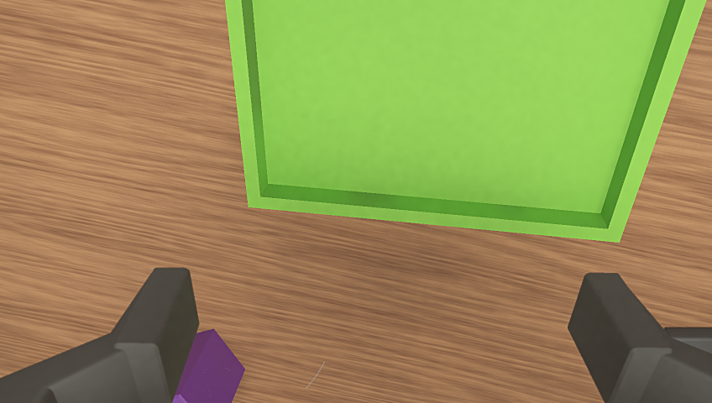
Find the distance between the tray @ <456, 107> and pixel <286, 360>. 19.1 cm
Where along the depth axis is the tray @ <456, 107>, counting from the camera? 21.3 cm
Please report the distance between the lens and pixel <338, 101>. 21.9 cm
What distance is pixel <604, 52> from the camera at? 19.3 cm
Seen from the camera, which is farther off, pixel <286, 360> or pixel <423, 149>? pixel <286, 360>
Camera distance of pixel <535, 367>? 28.9 cm
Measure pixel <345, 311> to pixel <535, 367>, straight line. 11.2 cm
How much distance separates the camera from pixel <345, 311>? 28.7 cm
